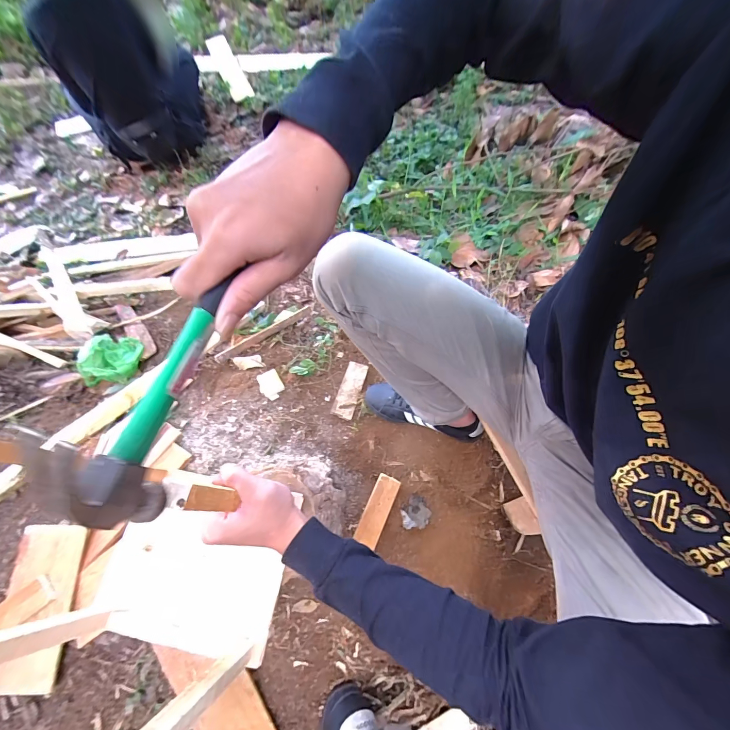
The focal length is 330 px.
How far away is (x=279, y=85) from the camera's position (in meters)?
2.010

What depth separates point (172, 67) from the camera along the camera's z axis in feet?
5.639

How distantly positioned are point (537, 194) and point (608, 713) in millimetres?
1442

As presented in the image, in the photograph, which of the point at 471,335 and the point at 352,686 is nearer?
the point at 471,335

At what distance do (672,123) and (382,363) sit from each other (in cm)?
42.2

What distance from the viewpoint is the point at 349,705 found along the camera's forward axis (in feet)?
1.868

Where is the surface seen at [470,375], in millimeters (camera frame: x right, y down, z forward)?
(159, 15, 501)

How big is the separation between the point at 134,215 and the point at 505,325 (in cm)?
187.2

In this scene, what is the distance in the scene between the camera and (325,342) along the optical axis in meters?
0.950

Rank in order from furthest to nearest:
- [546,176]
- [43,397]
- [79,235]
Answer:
[79,235]
[546,176]
[43,397]

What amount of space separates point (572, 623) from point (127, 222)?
6.821ft

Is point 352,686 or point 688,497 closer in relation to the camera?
point 688,497

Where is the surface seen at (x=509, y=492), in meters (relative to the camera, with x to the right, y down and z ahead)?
(0.303, 0.267, 0.696)

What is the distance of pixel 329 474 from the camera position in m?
0.608

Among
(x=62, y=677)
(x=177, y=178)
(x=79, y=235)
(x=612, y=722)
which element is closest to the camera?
(x=612, y=722)

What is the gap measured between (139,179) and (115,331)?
1259mm

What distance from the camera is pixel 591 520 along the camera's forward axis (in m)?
0.429

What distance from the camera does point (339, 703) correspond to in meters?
0.571

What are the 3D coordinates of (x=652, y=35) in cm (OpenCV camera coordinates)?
(15.8, -18.1, 18.2)

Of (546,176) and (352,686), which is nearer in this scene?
(352,686)

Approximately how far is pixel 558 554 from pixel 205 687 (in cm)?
42.9

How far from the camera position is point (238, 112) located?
2.051 metres

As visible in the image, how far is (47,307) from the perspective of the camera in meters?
1.042
